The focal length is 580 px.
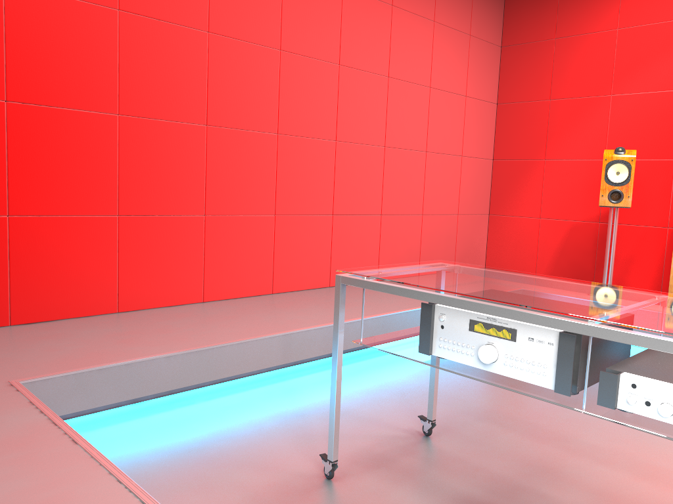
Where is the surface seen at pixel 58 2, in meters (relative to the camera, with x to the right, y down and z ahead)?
(-1.25, -1.13, 2.63)

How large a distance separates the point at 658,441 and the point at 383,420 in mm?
1083

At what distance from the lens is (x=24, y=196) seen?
2625mm

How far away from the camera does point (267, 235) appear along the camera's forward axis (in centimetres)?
361

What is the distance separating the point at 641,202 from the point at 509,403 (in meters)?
2.59

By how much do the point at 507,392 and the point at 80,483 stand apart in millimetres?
2032

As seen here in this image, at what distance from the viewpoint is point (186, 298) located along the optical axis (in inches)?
128

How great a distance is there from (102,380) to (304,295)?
170 cm

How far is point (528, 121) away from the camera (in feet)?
16.6

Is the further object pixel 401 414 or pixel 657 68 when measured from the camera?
pixel 657 68

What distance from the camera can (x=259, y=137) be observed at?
11.4ft

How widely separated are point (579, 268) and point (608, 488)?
3152mm

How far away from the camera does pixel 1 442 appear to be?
4.93 feet

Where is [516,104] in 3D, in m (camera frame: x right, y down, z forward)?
(1.58, -1.30, 5.13)

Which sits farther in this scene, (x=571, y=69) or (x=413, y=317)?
(x=571, y=69)

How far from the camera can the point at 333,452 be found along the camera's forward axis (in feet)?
6.06

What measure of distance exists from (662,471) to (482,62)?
12.6ft

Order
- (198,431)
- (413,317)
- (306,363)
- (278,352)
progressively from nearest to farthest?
(198,431) < (278,352) < (306,363) < (413,317)

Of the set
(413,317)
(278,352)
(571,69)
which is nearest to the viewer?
(278,352)

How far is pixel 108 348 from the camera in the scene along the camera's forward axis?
7.75 ft

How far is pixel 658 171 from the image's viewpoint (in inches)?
171

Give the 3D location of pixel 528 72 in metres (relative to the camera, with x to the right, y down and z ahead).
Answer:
(1.66, -1.55, 5.03)

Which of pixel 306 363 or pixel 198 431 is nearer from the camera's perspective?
pixel 198 431
